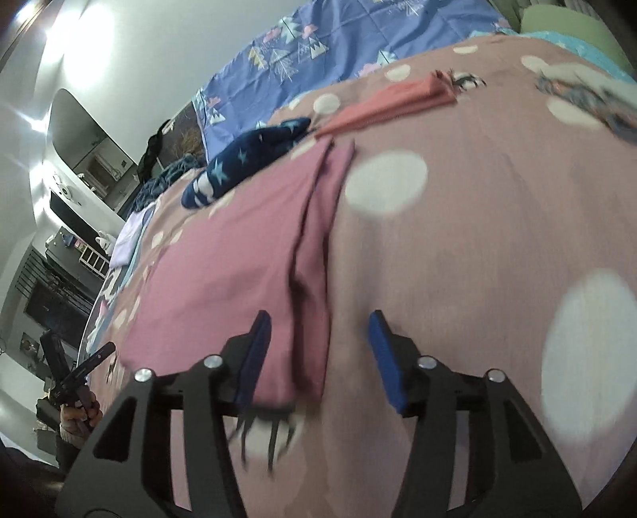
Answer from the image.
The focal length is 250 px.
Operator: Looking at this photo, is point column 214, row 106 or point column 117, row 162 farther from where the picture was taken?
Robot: point column 117, row 162
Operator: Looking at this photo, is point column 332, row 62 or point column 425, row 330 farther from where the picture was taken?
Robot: point column 332, row 62
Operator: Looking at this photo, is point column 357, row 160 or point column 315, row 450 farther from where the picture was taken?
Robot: point column 357, row 160
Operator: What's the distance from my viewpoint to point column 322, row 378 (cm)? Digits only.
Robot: 12.4
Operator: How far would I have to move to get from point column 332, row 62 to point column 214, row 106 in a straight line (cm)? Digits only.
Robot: 62.8
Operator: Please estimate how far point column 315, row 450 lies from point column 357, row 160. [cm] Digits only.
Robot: 23.4
